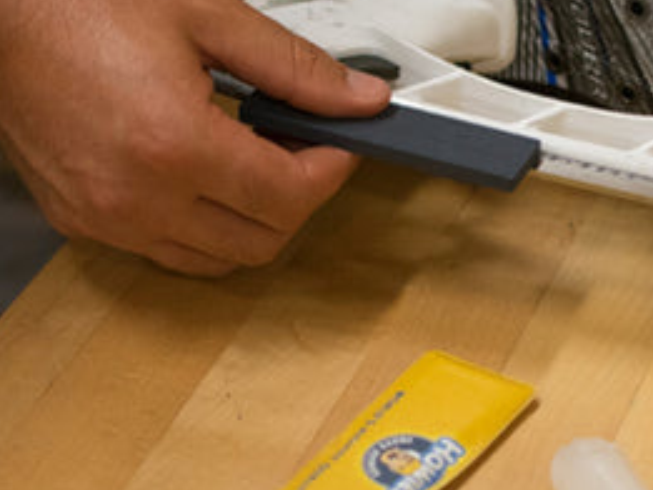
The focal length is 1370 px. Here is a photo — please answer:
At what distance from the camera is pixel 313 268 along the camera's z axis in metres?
0.75

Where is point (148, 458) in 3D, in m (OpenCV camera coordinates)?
(-0.08, 0.10, 0.66)

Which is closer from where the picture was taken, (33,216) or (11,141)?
(11,141)

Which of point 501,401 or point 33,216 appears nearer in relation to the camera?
point 501,401

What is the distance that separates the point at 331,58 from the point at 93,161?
0.42ft

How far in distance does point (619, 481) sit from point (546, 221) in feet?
0.69

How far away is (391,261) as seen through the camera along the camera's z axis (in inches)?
29.7

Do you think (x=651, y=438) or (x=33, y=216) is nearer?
(x=651, y=438)

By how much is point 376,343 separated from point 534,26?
0.68 feet

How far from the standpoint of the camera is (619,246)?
0.74m

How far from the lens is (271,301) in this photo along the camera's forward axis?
0.73 m

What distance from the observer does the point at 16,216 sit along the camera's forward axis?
3.27 ft

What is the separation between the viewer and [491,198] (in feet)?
2.58

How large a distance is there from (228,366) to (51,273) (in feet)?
0.42

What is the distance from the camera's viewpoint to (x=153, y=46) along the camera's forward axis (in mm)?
660

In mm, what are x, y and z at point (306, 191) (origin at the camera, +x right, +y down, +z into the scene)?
(-10, -27, 688)

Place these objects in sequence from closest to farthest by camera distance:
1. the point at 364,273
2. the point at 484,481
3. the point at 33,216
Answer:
the point at 484,481 → the point at 364,273 → the point at 33,216

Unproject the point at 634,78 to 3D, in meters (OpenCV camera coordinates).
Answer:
(0.17, -0.09, 0.74)

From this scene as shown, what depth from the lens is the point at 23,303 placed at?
749 millimetres

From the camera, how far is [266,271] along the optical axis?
0.75 m

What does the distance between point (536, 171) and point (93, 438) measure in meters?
0.25

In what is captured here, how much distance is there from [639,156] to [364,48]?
0.57 ft

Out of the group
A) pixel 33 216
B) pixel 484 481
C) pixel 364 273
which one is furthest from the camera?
pixel 33 216
